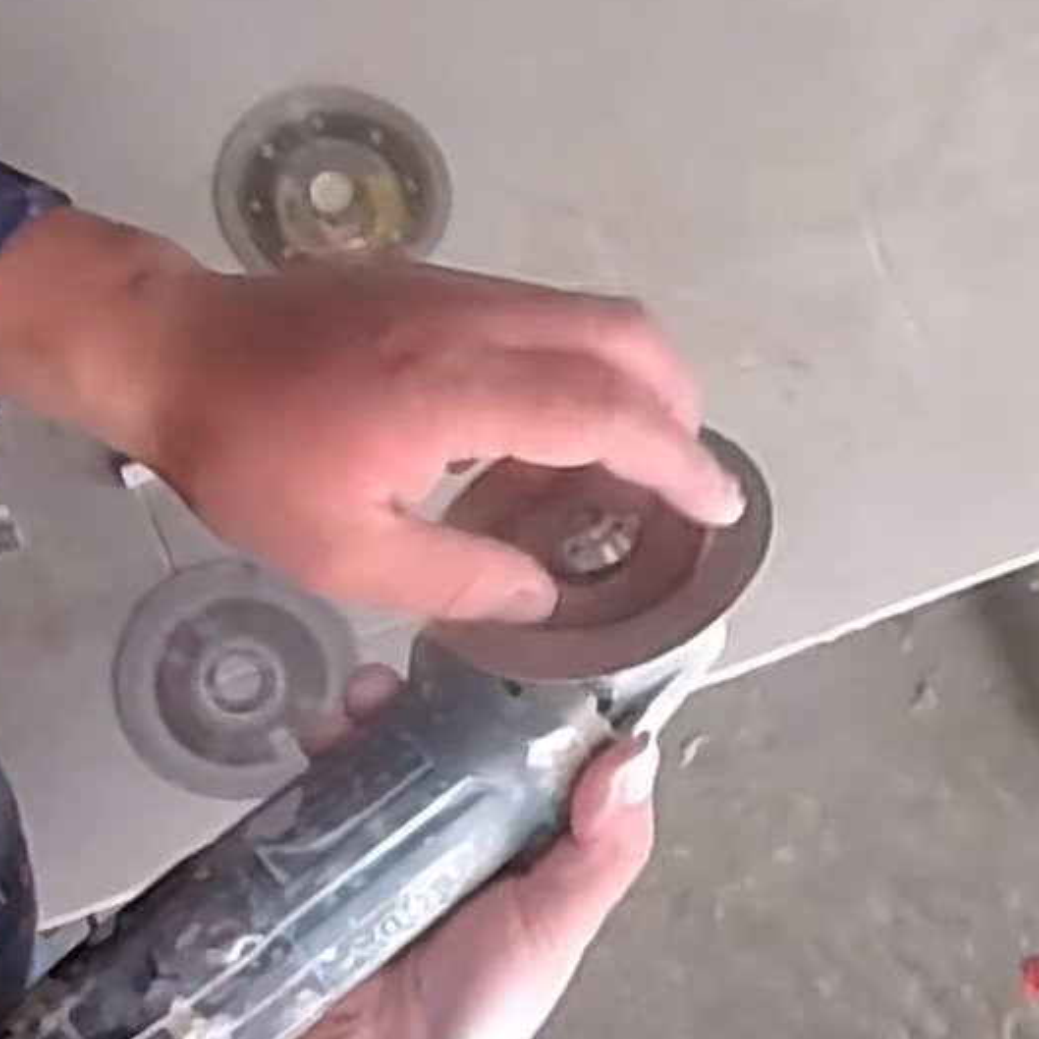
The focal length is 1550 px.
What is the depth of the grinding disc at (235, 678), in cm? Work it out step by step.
Edge pixels: (277, 576), (167, 781)
Real span ≈ 9.4 cm
Apparent span = sqrt((277 - 167)^2 + (781 - 576)^2) = 233 px
Distance from the camera = focal length * real span / apparent span = 1550 * 9.4 / 233 = 62.5 cm
